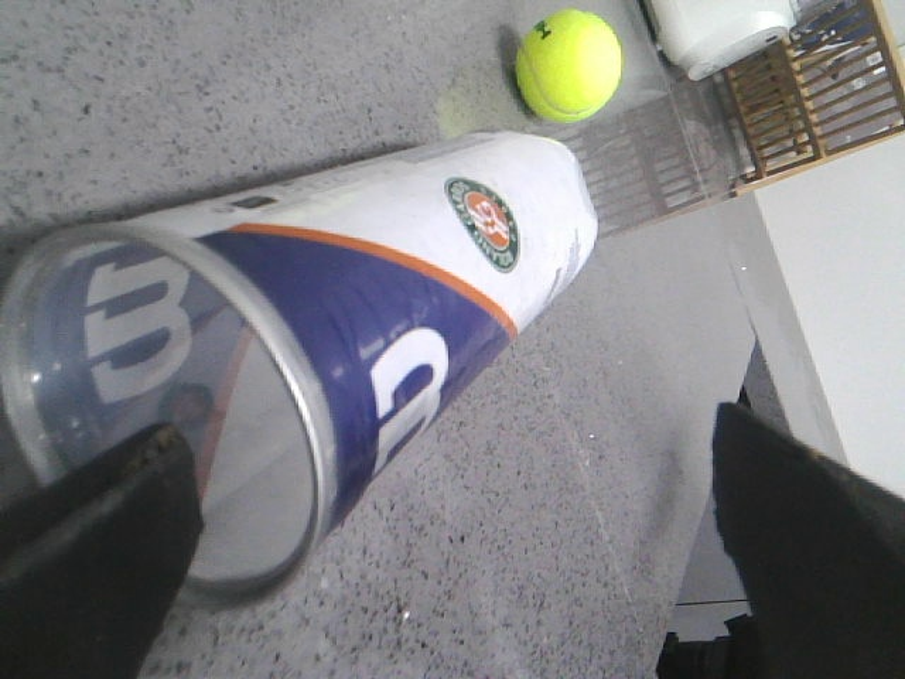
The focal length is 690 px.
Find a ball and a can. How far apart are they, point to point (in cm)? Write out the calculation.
Ball: at (570, 55), depth ≈ 40.9 cm
Can: at (300, 321), depth ≈ 11.9 cm
Offset across the image ≈ 17.8 cm
Depth offset = 40.9 − 11.9 = 29.0 cm
Straight-line distance = √(offset across the image² + depth offset²) = √(17.8² + 29.0²) = 34.0 cm
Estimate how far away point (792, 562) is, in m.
0.081
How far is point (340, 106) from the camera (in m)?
0.280
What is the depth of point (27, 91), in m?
0.169
